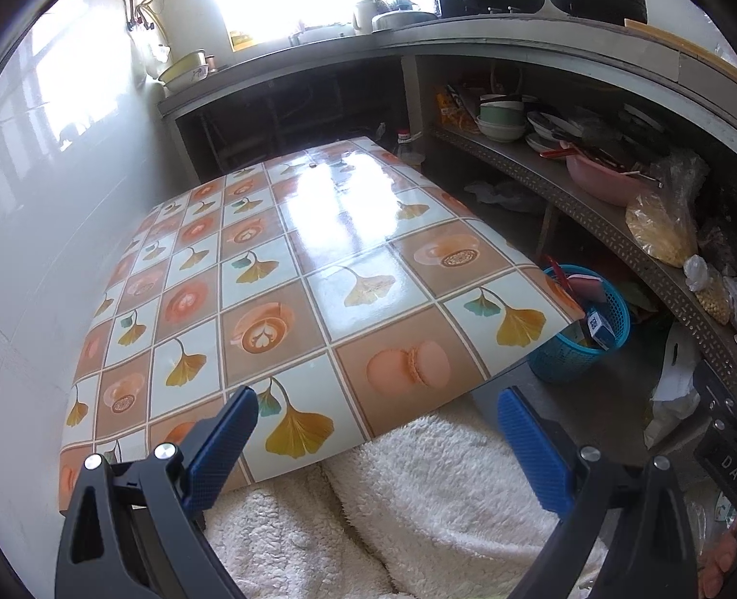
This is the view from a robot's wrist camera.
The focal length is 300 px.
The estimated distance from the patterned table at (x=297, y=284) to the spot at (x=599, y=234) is 25in.
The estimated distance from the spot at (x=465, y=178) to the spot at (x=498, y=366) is 48in.
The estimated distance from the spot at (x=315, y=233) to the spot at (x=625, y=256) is 24in.
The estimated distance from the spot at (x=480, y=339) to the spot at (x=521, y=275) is 3in.
